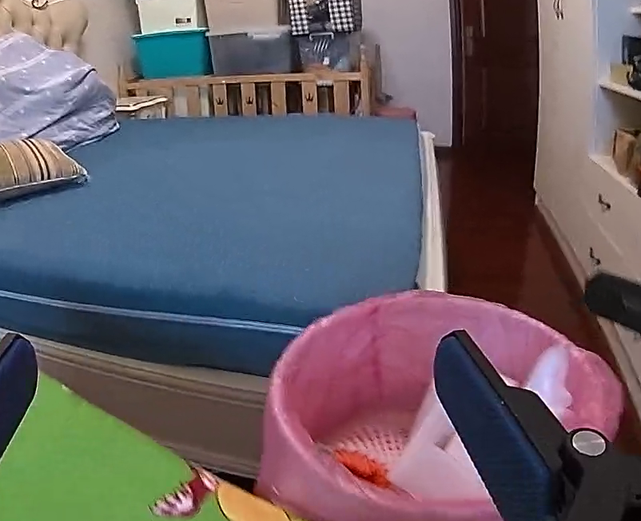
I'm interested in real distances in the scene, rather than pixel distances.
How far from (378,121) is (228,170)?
907mm

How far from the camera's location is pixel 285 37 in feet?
9.605

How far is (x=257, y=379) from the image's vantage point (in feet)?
2.638

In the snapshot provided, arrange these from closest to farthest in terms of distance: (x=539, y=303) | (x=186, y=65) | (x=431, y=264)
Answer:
(x=431, y=264)
(x=539, y=303)
(x=186, y=65)

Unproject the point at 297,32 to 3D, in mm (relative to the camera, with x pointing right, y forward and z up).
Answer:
(-111, 2897, 1437)

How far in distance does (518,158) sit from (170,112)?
8.649ft

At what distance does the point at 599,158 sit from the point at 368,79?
163.4 centimetres

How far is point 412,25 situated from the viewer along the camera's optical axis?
3.507 meters

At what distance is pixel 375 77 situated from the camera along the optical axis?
350.4cm

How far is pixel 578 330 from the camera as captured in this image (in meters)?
1.632

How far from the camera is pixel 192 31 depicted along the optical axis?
3.010 m

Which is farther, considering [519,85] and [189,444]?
[519,85]

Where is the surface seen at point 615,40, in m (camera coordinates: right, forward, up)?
(1.197, 1.538, 0.790)

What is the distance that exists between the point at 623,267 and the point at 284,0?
2566 millimetres

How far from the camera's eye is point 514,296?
193.5cm

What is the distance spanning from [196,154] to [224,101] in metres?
1.748

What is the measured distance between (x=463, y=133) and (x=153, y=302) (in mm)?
3289

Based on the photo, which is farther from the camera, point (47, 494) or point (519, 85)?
point (519, 85)

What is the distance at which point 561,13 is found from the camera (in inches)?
75.21

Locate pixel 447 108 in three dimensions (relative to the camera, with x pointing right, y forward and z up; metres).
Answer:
(1.047, 3.727, 1.175)

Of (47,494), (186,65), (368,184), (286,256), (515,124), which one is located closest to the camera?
(47,494)

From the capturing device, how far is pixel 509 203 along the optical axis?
9.504 feet

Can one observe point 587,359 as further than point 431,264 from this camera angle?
No
